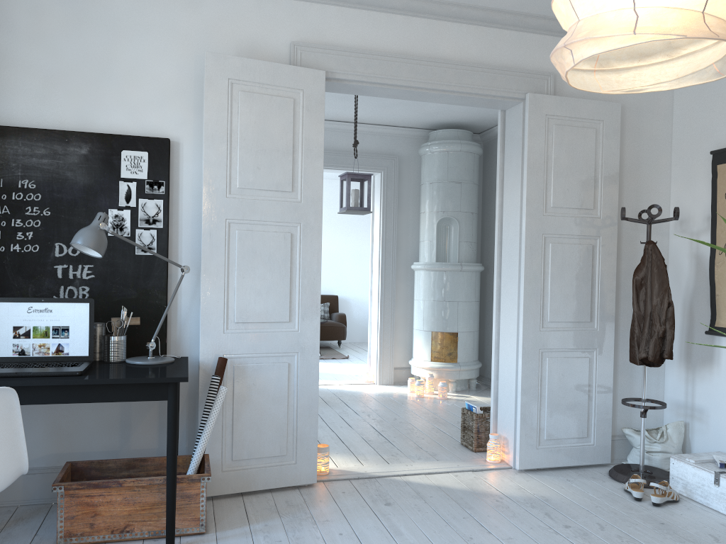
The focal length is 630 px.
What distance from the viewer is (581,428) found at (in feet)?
13.1

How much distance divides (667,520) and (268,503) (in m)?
2.04

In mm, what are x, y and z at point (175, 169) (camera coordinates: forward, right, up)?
(3389, -1011, 615)

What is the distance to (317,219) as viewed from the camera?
11.6 feet

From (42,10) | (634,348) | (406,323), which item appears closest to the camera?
(42,10)

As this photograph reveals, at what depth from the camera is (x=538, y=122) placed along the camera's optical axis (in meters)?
3.88

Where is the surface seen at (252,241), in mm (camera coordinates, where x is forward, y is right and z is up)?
(3373, -595, 224)

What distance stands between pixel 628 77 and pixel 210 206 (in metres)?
2.40

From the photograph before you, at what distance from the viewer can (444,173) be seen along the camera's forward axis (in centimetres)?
650

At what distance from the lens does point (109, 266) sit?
3258mm

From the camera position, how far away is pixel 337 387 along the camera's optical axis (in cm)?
663

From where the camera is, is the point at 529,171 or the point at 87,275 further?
the point at 529,171

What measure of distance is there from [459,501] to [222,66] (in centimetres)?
263

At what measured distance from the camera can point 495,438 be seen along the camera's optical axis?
4.05 m

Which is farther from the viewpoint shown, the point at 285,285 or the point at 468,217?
the point at 468,217

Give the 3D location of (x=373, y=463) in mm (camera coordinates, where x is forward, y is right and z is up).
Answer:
(4025, 66, -1154)

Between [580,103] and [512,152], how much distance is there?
0.51m

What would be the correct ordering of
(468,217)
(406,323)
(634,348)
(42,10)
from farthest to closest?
(406,323) > (468,217) > (634,348) > (42,10)

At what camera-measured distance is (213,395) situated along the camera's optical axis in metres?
3.15

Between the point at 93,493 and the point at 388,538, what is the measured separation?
52.2 inches

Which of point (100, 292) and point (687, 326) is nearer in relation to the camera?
point (100, 292)

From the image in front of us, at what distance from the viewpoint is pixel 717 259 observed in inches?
150

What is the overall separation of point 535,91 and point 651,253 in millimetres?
1221
